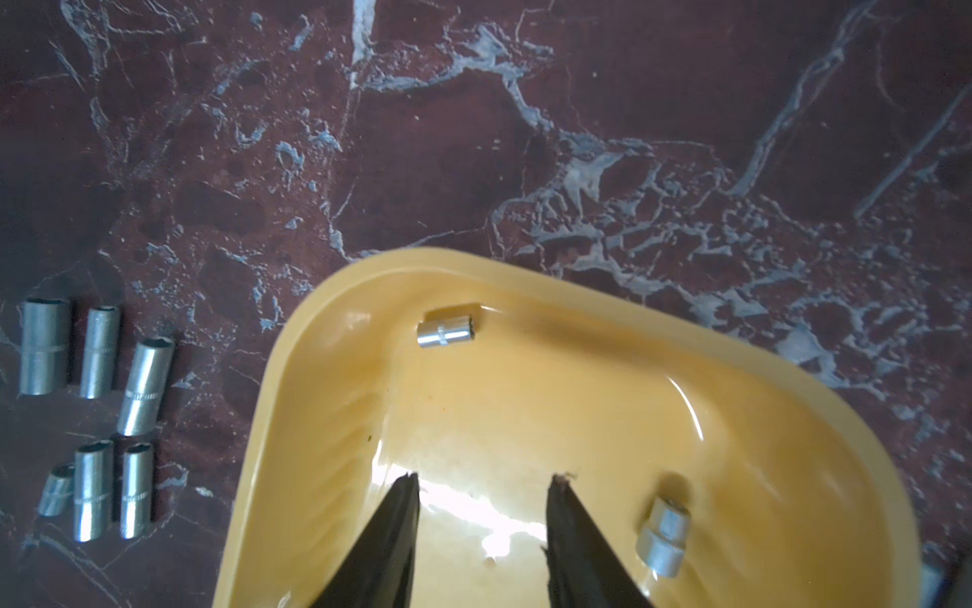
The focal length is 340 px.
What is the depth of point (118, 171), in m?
0.184
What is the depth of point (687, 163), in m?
0.136
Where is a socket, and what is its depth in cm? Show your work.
Location: (663, 537)
Endpoints: (653, 573), (673, 505)
Span in pixels = √((673 - 653)² + (573 - 505)²) = 71 px
Physical span ≈ 2.6 cm
Depth = focal length · physical span / span in pixels = 340 · 2.6 / 71 = 12.5 cm
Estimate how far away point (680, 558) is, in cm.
13.1
